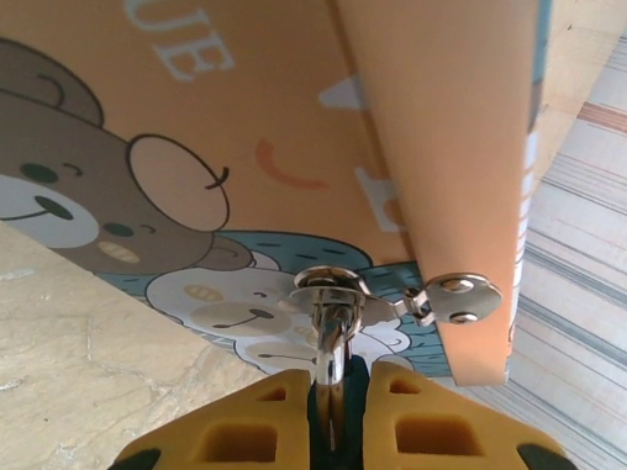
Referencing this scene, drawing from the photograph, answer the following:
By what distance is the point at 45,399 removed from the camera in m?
0.192

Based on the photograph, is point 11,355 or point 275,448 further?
point 11,355

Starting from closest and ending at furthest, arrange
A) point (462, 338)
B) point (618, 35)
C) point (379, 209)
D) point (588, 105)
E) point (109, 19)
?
point (109, 19), point (379, 209), point (462, 338), point (618, 35), point (588, 105)

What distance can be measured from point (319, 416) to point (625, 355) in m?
0.707

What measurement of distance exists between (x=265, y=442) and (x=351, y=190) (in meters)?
0.040

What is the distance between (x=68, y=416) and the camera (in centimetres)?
20.6

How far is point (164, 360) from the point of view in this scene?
0.235m

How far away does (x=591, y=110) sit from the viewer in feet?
2.258

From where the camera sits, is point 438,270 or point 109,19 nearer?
point 109,19

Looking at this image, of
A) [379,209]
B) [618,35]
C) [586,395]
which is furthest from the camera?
[586,395]

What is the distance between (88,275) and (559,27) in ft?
1.466

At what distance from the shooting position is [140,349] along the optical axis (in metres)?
0.219

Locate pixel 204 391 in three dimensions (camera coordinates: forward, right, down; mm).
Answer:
(272, -60, 87)

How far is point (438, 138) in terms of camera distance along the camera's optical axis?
51mm

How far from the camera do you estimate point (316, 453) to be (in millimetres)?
73

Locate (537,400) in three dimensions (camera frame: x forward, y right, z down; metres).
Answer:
(0.680, 0.319, 0.235)

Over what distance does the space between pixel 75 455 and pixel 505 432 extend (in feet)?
0.708

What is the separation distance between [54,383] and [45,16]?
0.599 feet

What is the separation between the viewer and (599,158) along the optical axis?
676 mm

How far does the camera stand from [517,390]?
2.281 ft

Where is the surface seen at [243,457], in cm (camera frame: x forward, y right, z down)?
(7.4, -1.0, 3.3)

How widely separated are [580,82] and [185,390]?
1.876ft

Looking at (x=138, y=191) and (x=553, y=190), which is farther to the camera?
(x=553, y=190)
